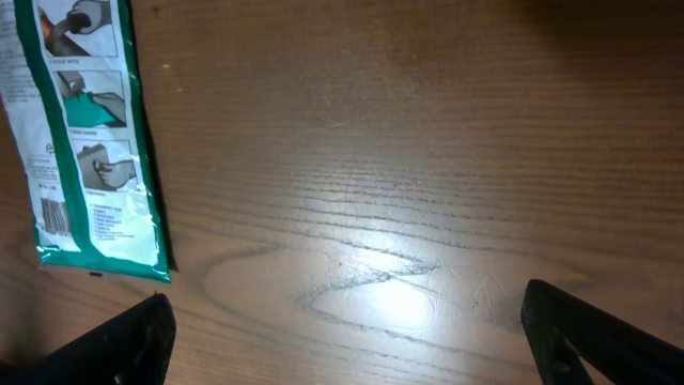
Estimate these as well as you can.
Operator: Let me know whether the spot at (514, 348) is farther from the camera than 10 cm.
1: Yes
2: No
Robot: 1
Operator: depth of the spot at (311, 338) relative to the spot at (338, 186), how much more
1: 2.0 cm
2: 4.3 cm
Robot: 2
Operator: Determine whether the spot at (467, 362) is located at a distance greater than 30 cm from the camera.
1: No
2: Yes
Robot: 1
Operator: How far away does the spot at (112, 197) sit from the point where this was shot?
1: 13.3 cm
2: 26.2 cm
3: 6.7 cm
4: 3.4 cm
Robot: 2
Operator: Camera distance of the spot at (454, 77)?
1: 18.8 cm
2: 12.1 cm
Robot: 1
Operator: what depth is the spot at (123, 341) at
1: 13.8 cm
2: 7.0 cm
3: 9.8 cm
Robot: 2
